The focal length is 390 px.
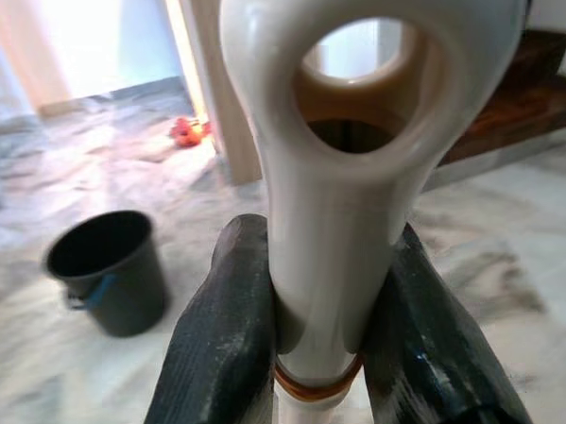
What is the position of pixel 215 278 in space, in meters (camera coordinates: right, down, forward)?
(-0.012, 0.012, 0.069)

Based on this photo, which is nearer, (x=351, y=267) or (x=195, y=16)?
(x=351, y=267)

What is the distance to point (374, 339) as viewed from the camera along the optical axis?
7.2cm

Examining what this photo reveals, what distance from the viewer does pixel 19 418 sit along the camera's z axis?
36.04 inches

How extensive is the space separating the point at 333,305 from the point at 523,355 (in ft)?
3.414

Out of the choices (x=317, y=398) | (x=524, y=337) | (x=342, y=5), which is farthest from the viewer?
(x=524, y=337)

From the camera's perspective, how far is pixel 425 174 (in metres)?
0.063

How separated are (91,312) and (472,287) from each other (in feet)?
3.304

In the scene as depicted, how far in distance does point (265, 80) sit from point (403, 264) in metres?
0.040

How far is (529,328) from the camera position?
3.055ft

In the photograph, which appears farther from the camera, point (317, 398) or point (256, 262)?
point (317, 398)

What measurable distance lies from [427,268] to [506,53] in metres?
0.038

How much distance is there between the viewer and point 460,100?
0.062 m

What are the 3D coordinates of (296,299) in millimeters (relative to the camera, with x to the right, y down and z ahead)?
(2, 15, 67)

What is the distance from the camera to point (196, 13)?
4.137 feet

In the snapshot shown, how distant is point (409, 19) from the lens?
0.186 feet

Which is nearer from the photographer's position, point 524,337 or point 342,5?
point 342,5

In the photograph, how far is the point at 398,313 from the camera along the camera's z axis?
0.063 m

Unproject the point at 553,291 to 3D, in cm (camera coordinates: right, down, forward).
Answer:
(70.3, 20.6, 99.5)

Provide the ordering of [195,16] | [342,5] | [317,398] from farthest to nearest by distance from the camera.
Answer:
[195,16] → [317,398] → [342,5]

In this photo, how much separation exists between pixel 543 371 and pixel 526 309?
0.156 metres

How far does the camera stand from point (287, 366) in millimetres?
84
